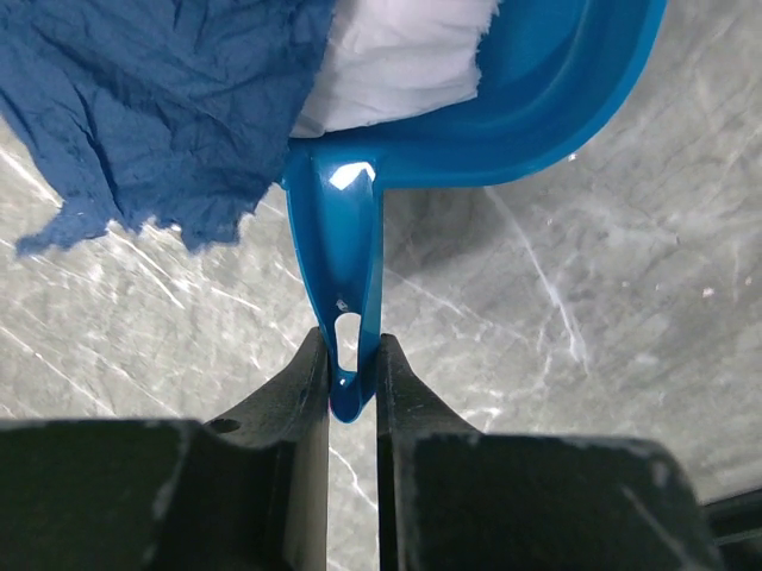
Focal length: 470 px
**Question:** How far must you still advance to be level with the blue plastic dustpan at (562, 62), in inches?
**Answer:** 0.7 inches

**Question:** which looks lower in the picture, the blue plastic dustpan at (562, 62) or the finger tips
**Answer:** the finger tips

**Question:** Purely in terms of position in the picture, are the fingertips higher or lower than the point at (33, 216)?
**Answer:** lower

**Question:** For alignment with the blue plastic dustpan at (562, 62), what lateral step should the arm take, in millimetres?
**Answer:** right by 44 millimetres

